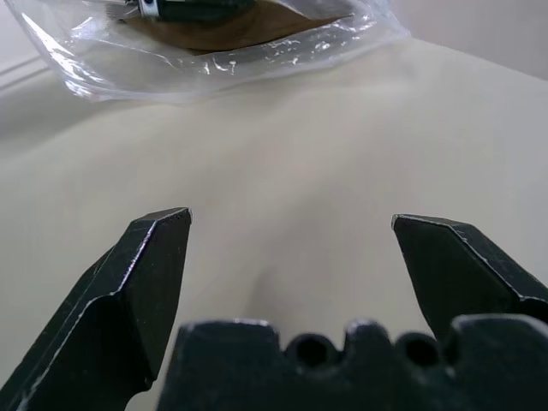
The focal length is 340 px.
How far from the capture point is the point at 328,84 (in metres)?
0.233

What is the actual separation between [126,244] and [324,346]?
42 mm

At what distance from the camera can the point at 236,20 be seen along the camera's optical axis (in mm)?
229

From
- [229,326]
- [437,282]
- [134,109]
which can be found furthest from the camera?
[134,109]

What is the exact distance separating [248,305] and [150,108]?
147 millimetres

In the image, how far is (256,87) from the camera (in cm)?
23.0

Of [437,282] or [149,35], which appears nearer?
[437,282]

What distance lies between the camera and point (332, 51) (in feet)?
0.808

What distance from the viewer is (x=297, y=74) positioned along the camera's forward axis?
0.238m

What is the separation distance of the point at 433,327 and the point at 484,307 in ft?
0.067

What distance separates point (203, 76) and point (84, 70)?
0.080 m

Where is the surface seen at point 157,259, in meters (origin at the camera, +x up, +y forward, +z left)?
(-0.011, 0.071, 0.024)

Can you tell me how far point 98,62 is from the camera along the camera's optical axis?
23.3 cm

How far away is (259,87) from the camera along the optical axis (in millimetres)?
231

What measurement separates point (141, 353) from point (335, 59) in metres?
0.236

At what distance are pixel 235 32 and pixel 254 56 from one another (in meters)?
0.020

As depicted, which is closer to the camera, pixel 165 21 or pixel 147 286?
pixel 147 286

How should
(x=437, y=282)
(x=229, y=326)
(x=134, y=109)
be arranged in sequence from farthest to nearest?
(x=134, y=109)
(x=437, y=282)
(x=229, y=326)

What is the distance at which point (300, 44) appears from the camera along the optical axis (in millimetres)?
243

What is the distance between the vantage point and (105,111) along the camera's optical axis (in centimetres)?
20.8

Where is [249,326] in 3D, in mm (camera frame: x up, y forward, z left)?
(-20, 56, 3)

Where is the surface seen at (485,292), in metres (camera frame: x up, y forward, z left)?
(-0.017, 0.064, -0.041)

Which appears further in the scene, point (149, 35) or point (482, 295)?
point (149, 35)
